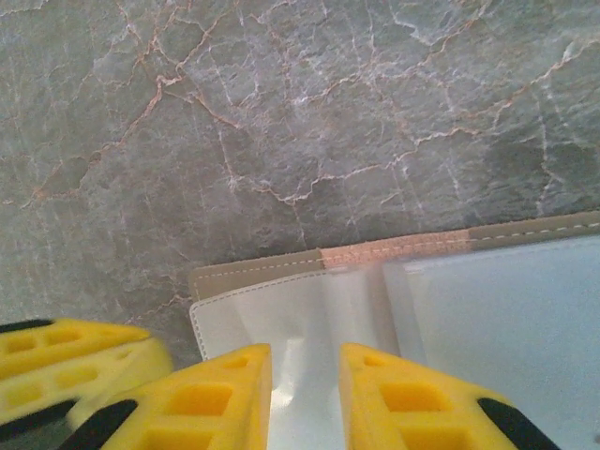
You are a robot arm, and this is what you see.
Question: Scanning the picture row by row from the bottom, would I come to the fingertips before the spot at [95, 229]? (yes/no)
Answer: Yes.

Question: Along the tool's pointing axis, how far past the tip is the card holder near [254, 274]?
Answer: Roughly 4.5 centimeters.

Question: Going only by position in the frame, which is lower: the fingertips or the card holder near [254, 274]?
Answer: The fingertips.

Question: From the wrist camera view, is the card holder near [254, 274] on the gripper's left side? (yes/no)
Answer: Yes.

